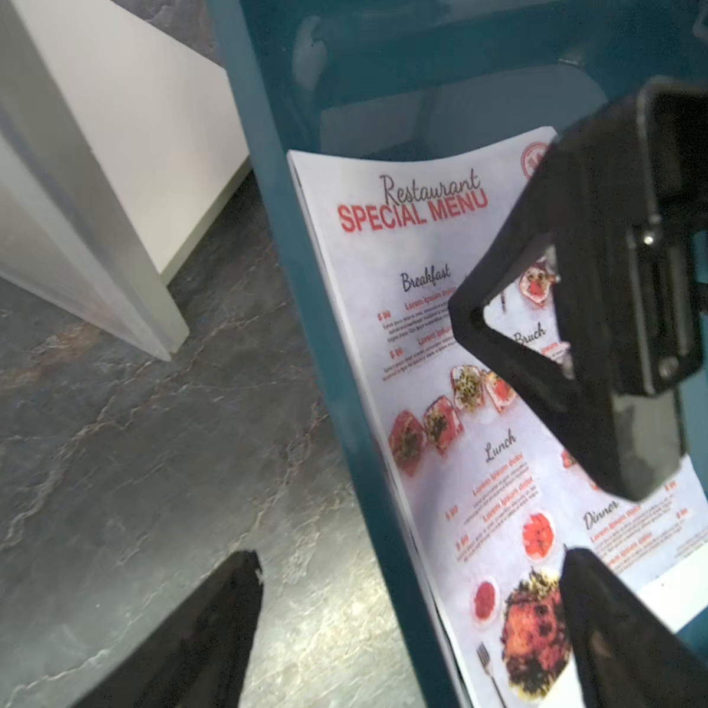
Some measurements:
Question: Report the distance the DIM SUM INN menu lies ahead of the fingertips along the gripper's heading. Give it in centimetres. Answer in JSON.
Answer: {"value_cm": 4.5}

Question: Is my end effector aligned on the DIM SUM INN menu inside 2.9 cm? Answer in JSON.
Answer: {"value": false}

